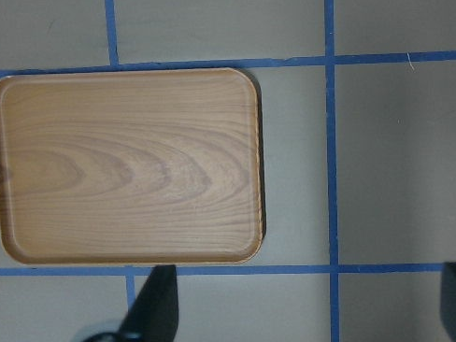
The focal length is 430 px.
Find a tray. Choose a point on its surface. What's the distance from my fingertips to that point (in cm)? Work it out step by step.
Where the fingertips would meet: pixel (306, 274), depth ≈ 16.0 cm
Tray: pixel (123, 168), depth ≈ 50.2 cm
Forward = object depth - fingertip depth = 50.2 - 16.0 = 34.2 cm
Right of the fingertips ≈ -18.6 cm
Down from the fingertips ≈ 0.2 cm
Total distance = sqrt(forward^2 + right^2 + down^2) = sqrt(34.2^2 + (-18.6)^2 + 0.2^2) = 38.9 cm
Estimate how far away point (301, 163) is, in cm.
49.3
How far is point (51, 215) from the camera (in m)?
0.512
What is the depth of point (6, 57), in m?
0.497
